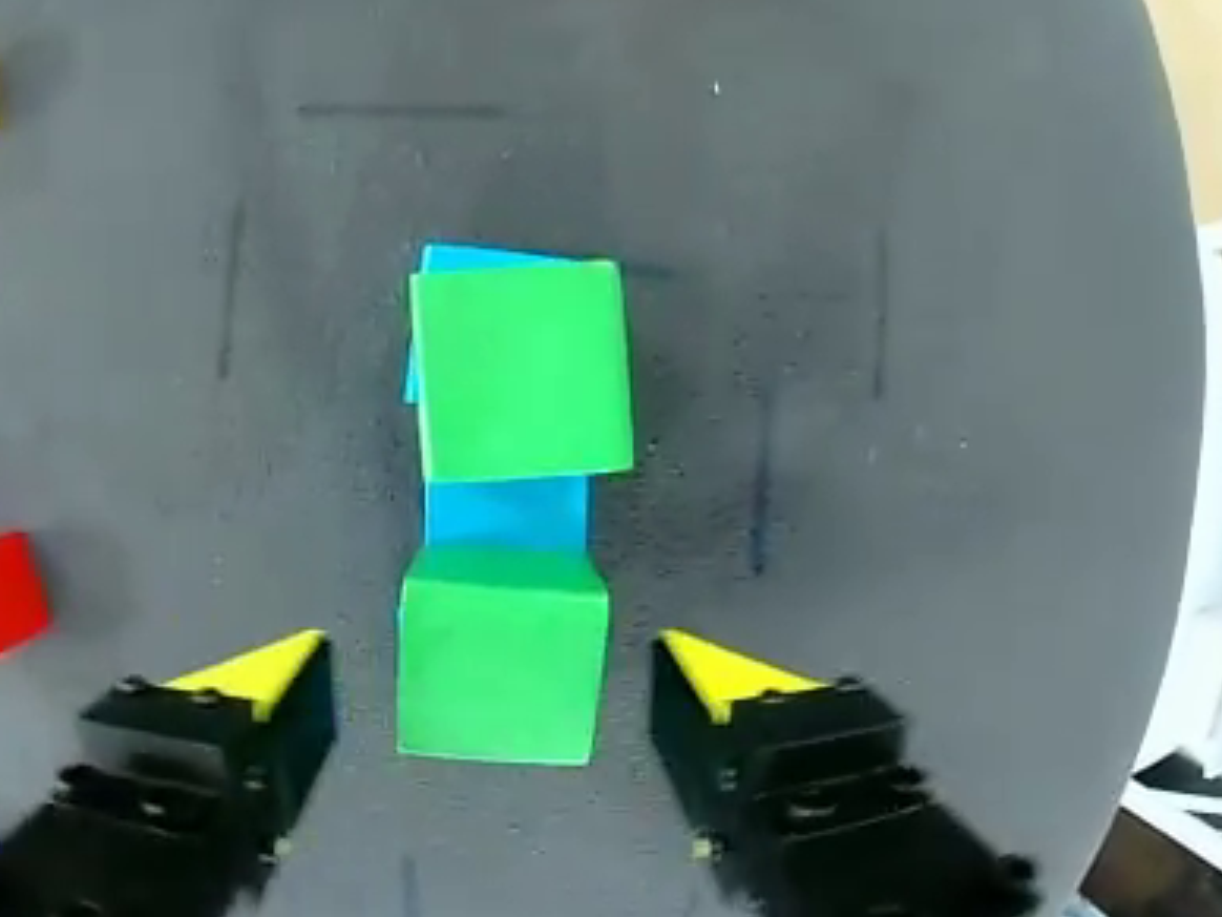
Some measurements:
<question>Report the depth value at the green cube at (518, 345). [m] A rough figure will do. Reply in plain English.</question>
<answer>The range from the camera to the green cube at (518, 345) is 0.09 m.</answer>
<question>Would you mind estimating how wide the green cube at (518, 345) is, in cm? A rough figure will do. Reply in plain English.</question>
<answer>The green cube at (518, 345) is approximately 3 cm in width.</answer>
